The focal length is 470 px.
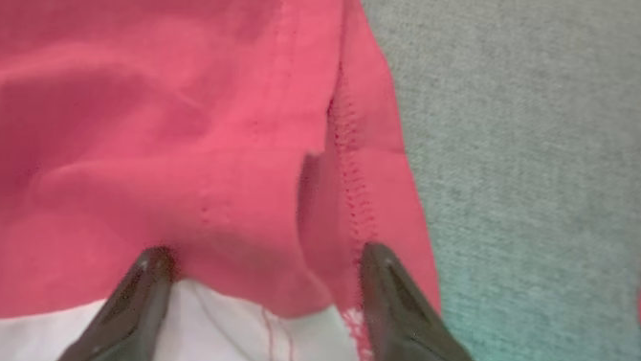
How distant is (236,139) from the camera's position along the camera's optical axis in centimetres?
11.3

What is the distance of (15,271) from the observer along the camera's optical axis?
9.3 cm

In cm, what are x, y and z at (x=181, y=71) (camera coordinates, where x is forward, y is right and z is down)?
(12.2, -3.6, -2.8)

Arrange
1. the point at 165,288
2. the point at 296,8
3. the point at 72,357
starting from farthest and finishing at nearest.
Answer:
the point at 296,8 > the point at 165,288 > the point at 72,357

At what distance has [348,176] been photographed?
0.11 metres

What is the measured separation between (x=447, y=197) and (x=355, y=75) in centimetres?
4.0

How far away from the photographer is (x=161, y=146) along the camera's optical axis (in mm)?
110

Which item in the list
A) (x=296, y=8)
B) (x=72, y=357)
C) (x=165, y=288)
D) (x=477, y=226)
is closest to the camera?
(x=72, y=357)

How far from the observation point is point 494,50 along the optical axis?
14.2cm

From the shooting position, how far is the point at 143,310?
0.08 meters

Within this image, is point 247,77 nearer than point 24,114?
No

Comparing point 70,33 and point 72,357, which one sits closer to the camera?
point 72,357

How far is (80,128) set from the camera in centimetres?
10.7

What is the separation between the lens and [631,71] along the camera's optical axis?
14.6cm

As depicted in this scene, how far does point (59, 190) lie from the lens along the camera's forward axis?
10.0 cm

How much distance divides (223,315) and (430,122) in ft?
0.23

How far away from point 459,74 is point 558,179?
0.04m

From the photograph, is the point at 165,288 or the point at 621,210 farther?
the point at 621,210

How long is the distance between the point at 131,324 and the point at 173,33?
8.2 centimetres

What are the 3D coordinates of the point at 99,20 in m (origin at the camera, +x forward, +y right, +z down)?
(0.124, -0.060, -0.043)

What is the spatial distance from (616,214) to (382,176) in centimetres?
5.6

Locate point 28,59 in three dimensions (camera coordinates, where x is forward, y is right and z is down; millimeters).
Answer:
(115, -75, -31)

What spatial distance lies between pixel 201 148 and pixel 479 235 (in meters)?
0.07
